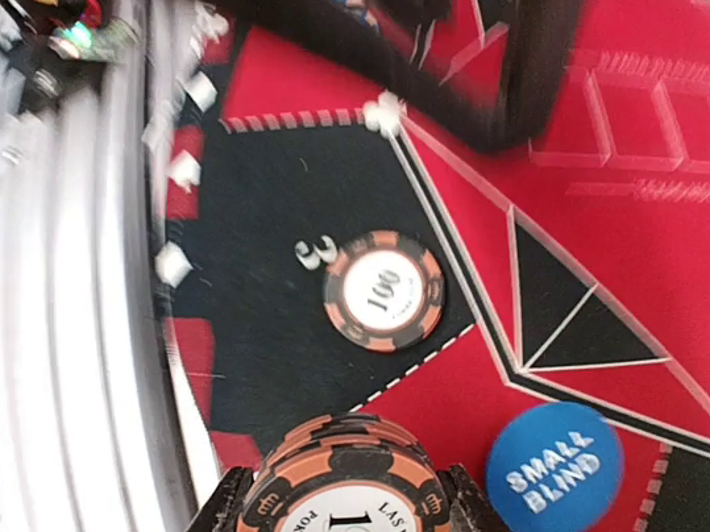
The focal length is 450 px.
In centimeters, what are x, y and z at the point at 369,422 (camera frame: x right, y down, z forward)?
(0.3, 3.2, 8.9)

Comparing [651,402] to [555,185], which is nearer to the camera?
[651,402]

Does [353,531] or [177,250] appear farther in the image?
[177,250]

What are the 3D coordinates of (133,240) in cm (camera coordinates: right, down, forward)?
(-9.5, -1.1, 17.6)

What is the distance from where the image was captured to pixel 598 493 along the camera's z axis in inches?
4.90

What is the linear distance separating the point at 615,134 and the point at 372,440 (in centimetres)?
16.3

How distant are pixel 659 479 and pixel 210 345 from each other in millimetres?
174

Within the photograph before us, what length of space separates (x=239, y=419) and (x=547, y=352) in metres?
0.110

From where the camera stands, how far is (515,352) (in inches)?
5.70

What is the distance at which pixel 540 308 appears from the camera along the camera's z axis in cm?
14.8

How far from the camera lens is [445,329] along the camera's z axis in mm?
150

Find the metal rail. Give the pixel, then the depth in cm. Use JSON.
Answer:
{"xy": [36, 340], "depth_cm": 16.8}

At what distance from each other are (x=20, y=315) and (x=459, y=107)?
0.690ft

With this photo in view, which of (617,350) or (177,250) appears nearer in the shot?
(617,350)

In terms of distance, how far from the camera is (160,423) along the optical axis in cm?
15.5

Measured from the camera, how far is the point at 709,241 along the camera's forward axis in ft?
0.476

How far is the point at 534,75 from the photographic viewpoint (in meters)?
0.068

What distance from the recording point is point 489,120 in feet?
0.260
